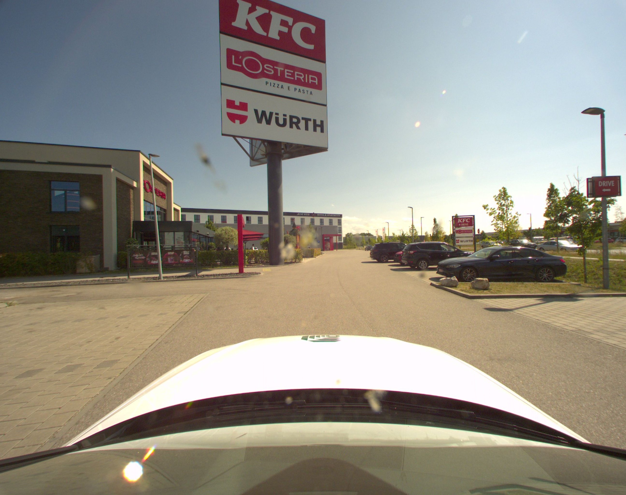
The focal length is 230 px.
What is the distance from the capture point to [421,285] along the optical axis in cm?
887

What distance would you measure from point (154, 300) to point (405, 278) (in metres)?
9.82

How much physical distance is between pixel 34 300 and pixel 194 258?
232 inches

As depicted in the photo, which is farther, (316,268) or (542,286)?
(316,268)

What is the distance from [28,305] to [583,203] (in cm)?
2244

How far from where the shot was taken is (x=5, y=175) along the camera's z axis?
14642 millimetres

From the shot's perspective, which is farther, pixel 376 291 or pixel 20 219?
pixel 20 219

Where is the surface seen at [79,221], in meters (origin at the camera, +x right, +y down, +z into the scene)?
(-15.75, -1.64, 15.50)

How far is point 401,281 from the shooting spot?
9905mm

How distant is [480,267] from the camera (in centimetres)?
951

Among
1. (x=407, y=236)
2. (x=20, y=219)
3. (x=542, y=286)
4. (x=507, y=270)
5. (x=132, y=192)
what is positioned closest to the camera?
(x=542, y=286)

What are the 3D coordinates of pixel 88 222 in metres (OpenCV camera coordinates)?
(-15.33, -1.55, 15.67)

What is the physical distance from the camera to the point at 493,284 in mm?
8328

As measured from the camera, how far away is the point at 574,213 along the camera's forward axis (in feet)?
42.0

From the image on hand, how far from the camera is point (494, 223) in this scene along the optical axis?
59.6 ft

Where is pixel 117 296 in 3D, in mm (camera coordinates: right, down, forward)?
(-6497, 1624, 7608)

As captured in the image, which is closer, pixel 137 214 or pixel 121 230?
pixel 121 230

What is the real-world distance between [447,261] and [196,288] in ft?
34.2

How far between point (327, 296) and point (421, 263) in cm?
930

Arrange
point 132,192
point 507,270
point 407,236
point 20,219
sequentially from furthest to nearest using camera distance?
1. point 407,236
2. point 132,192
3. point 20,219
4. point 507,270

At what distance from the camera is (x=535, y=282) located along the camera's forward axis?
28.7ft

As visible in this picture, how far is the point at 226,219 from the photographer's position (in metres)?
79.8

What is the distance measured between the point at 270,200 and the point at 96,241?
12.0 m
